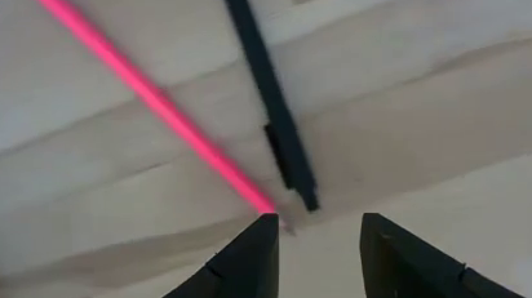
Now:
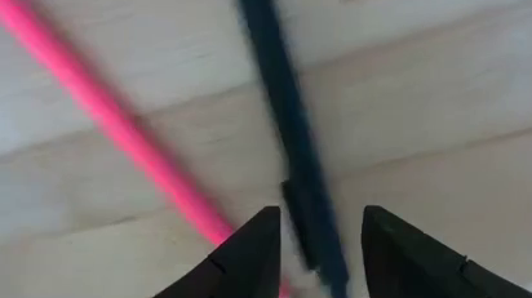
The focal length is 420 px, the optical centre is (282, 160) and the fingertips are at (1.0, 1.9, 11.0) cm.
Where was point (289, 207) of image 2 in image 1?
[270, 144]
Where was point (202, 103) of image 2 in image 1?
[207, 77]
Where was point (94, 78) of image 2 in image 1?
[132, 64]
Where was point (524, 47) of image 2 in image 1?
[407, 25]
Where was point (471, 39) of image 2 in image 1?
[375, 22]
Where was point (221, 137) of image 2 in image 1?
[221, 98]
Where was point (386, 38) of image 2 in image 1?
[323, 24]
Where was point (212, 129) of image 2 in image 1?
[215, 94]
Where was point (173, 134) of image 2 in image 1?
[188, 99]
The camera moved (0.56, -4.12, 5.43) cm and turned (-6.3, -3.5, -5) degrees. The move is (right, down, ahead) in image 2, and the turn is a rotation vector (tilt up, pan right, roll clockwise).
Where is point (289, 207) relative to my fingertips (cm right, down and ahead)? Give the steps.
Match in image 1: (270, 144)
Lens distortion: small
With the camera's turn undone = (270, 144) rotated by (6.3, 3.5, 5) degrees = (299, 98)
Disparity in y = 98 − 207 = -109 px
Pixels from centre = 98 − 160 = -62 px
Depth = (focal length × move down − pixels from centre × move ahead) ÷ disparity = (420 × (-4.12) − (-62) × 5.43) ÷ (-109) = (-1730.4 − (-336.66)) ÷ (-109) = -1393.74 ÷ (-109) = 12.8 cm
Right of the camera = (x − centre x) × depth ÷ focal length = (289 − 282) × 12.8 ÷ 420 = 0.2 cm
Down from the camera = (y − centre y) × depth ÷ focal length = (207 − 160) × 12.8 ÷ 420 = 1.4 cm
Offset = (right, down, depth) − fingertips = (0.2, 1.4, 12.8) − (1.0, 1.9, 11.0) = (-0.8, -0.5, 1.8) cm
If I closed now, would that point be between the fingertips? no
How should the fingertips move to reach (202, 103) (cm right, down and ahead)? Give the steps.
Match in image 1: (207, 77)
Lens distortion: small
With the camera's turn undone = (207, 77) rotated by (6.3, 3.5, 5) degrees = (241, 23)
Disparity in y = 23 − 103 = -80 px
Pixels from centre = 23 − 160 = -137 px
Depth = (focal length × move down − pixels from centre × move ahead) ÷ disparity = (420 × (-4.12) − (-137) × 5.43) ÷ (-80) = (-1730.4 − (-743.91)) ÷ (-80) = -986.49 ÷ (-80) = 12.3 cm
Right of the camera = (x − centre x) × depth ÷ focal length = (202 − 282) × 12.3 ÷ 420 = -2.3 cm
Down from the camera = (y − centre y) × depth ÷ focal length = (103 − 160) × 12.3 ÷ 420 = -1.7 cm
Offset = (right, down, depth) − fingertips = (-2.3, -1.7, 12.3) − (1.0, 1.9, 11.0) = (-3.3, -3.6, 1.3) cm
If I closed now, would that point be between the fingertips? no
